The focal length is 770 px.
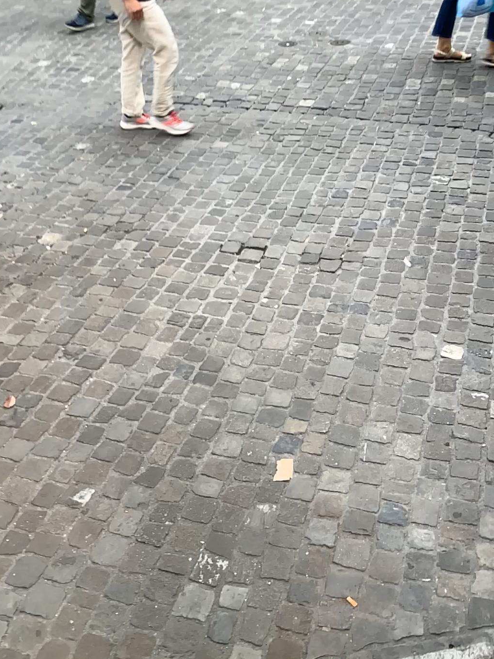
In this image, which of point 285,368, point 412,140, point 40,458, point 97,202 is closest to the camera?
point 40,458

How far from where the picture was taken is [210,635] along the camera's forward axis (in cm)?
208

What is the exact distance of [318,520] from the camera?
2364 mm

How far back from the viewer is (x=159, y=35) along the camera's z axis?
4.62m

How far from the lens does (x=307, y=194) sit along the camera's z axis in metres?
4.14

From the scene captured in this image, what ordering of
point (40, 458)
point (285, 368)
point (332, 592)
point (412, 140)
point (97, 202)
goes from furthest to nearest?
1. point (412, 140)
2. point (97, 202)
3. point (285, 368)
4. point (40, 458)
5. point (332, 592)

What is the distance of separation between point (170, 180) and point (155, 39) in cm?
95

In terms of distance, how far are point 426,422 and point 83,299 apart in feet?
5.28

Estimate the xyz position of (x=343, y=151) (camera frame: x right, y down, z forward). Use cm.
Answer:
(58, -107, 459)

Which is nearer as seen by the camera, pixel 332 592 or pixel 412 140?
pixel 332 592

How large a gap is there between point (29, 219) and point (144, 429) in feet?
5.94

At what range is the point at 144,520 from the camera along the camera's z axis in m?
2.40

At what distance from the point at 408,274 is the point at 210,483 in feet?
4.82

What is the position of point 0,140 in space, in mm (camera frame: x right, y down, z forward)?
(-1600, -1226, 4979)

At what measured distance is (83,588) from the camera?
2.22 m

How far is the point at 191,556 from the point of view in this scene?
7.51 ft

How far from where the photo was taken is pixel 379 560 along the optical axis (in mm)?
2232

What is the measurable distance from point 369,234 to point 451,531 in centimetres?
181

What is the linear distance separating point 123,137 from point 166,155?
0.43 m

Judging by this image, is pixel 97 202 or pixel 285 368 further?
pixel 97 202

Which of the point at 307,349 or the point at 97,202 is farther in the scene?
the point at 97,202

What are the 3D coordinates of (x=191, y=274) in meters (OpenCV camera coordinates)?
(-0.25, -0.26, 3.55)

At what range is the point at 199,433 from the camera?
106 inches
